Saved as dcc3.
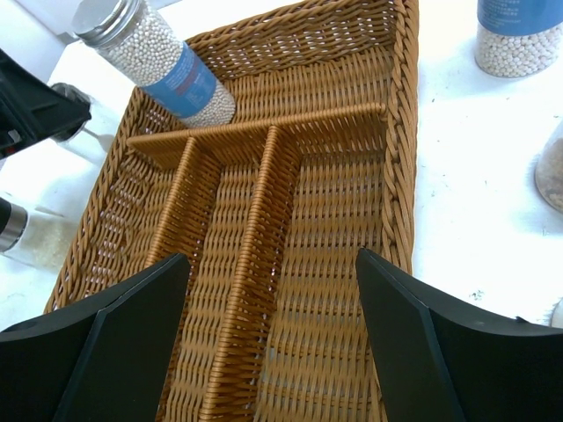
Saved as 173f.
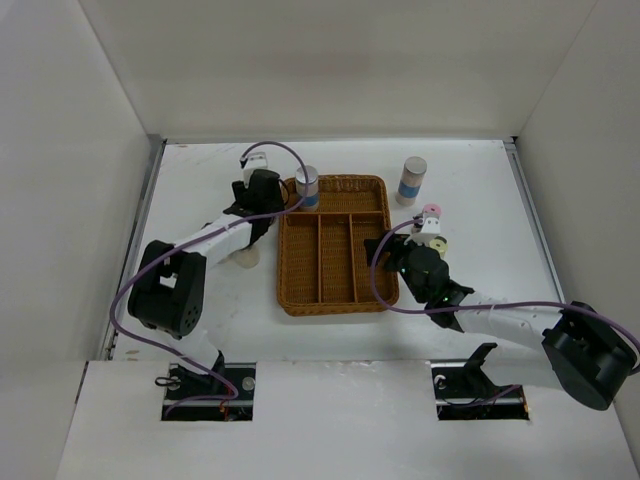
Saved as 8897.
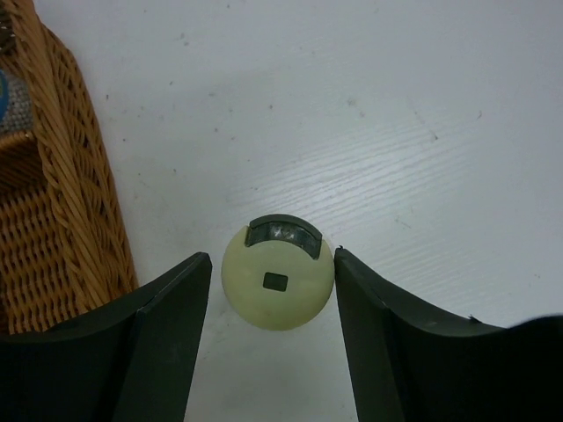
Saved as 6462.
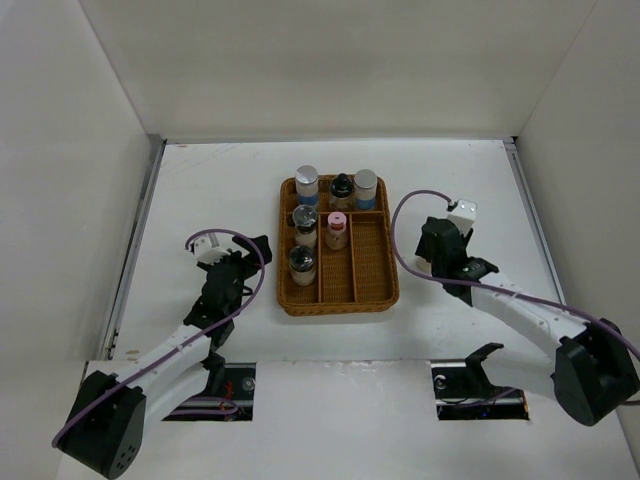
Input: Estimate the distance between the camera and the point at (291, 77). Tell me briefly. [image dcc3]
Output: I'd say 13.9 inches.
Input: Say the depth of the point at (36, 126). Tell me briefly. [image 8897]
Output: It's 8.1 inches away.
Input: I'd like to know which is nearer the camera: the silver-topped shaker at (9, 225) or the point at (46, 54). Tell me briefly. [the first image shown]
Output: Should be the silver-topped shaker at (9, 225).
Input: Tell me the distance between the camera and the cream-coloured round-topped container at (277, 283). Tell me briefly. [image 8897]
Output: Maybe 5.3 inches.
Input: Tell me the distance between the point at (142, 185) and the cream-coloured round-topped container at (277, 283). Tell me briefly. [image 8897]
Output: They're about 6.7 inches apart.
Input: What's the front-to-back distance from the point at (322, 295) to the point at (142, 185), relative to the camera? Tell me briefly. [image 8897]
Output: Depth difference is 4.9 inches.
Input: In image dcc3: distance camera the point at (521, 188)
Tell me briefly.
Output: Its depth is about 9.1 inches.
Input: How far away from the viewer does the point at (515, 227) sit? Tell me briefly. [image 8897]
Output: Around 9.5 inches.
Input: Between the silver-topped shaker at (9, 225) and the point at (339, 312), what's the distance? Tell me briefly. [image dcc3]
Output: 12.8 inches or so.
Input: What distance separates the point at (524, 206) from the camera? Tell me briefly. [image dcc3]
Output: About 8.9 inches from the camera.
